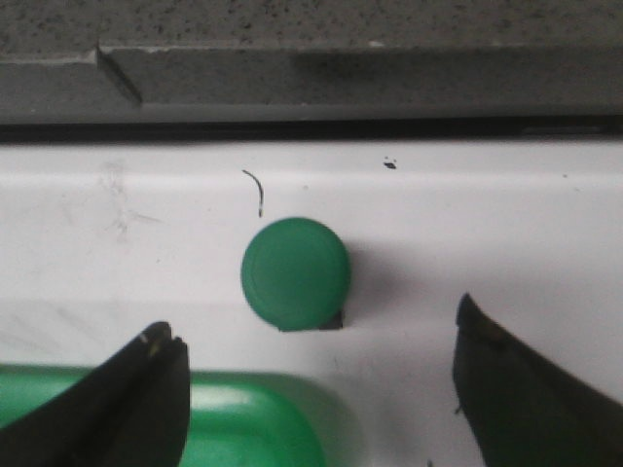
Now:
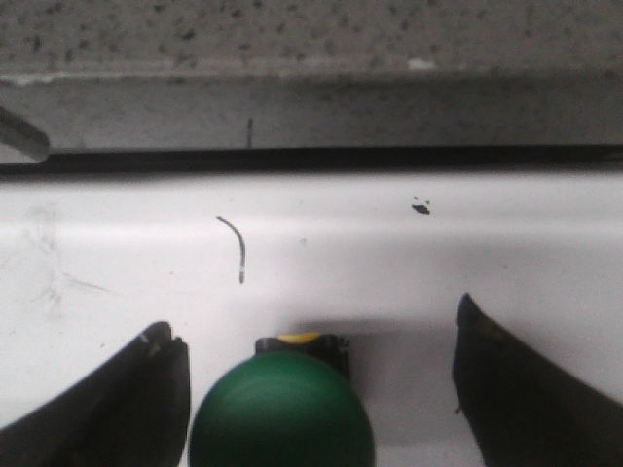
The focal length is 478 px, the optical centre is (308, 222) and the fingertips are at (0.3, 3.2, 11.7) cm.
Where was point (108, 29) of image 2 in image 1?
[202, 22]
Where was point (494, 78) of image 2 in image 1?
[417, 54]
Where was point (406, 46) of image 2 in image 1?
[368, 34]
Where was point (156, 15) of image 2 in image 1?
[229, 14]
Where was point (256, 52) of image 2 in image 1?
[286, 36]
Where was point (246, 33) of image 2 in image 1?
[280, 25]
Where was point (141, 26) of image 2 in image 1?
[221, 20]
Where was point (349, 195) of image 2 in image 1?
[339, 155]
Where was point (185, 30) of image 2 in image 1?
[245, 23]
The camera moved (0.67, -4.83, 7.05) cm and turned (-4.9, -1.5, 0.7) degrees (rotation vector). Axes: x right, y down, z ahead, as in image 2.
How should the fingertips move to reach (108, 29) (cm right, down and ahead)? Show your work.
Match in image 1: (202, 22)
Lens distortion: small
Without the rotation = (202, 22) rotated by (4.9, 1.5, -0.7) degrees = (208, -25)
Shift in x = 208 - 108 = 100 px
Pixels from centre = 208 - 308 = -100 px
Depth = (focal length * move right - pixels from centre * move ahead) / shift = (478 * 0.67 - (-100) * 7.05) / 100 = (320.26 - (-705)) / 100 = 1025.26 / 100 = 10.3 cm
Right of the camera = (x - centre x) * depth / focal length = (108 - 308) * 10.3 / 478 = -4.3 cm
Down from the camera = (y - centre y) * depth / focal length = (29 - 222) * 10.3 / 478 = -4.2 cm
From the fingertips = (right, down, depth) - fingertips = (-4.3, -4.2, 10.3) - (0.3, 3.2, 11.7) = (-4.6, -7.4, -1.4) cm
Would the fingertips close on that exact spot? no
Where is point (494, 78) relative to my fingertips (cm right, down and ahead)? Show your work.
Match in image 1: (417, 54)
Lens distortion: small
Without the rotation = (417, 54) rotated by (4.9, 1.5, -0.7) degrees = (432, 4)
Shift in y = 4 - 78 = -74 px
Pixels from centre = 4 - 222 = -218 px
Depth = (focal length * move down - pixels from centre * move ahead) / shift = (478 * (-4.83) - (-218) * 7.05) / (-74) = (-2308.74 - (-1536.9)) / (-74) = -771.84 / (-74) = 10.4 cm
Right of the camera = (x - centre x) * depth / focal length = (494 - 308) * 10.4 / 478 = 4.0 cm
Down from the camera = (y - centre y) * depth / focal length = (78 - 222) * 10.4 / 478 = -3.1 cm
From the fingertips = (right, down, depth) - fingertips = (4.0, -3.1, 10.4) - (0.3, 3.2, 11.7) = (3.7, -6.3, -1.3) cm
Would the fingertips close on that exact spot? no
